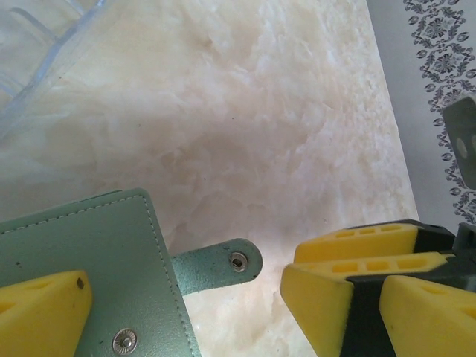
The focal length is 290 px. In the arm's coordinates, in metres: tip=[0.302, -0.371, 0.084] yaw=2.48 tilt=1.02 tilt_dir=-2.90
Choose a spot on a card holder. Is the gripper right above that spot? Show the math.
Card holder: at (90, 246)
Going straight down, the gripper lands at: (176, 282)
Error right in the image ~ -0.031 m
Error up in the image ~ 0.014 m
Image right, in the arm's axes = (cos(yaw), sin(yaw)) = (cos(2.48), sin(2.48)) = (-0.789, 0.614)
Image up, in the arm's axes = (-sin(yaw), cos(yaw)) = (-0.614, -0.789)
Move = error right * image right + error up * image up = -0.031 * (-0.789, 0.614) + 0.014 * (-0.614, -0.789) = (0.016, -0.030) m
New position = tip + move = (0.302, -0.371) + (0.016, -0.030) = (0.318, -0.401) m
Distance to move = sqrt(0.016**2 + (-0.030)**2) = 0.034 m
Lined up (within 0.02 m)? 0.034 >= 0.02, so no
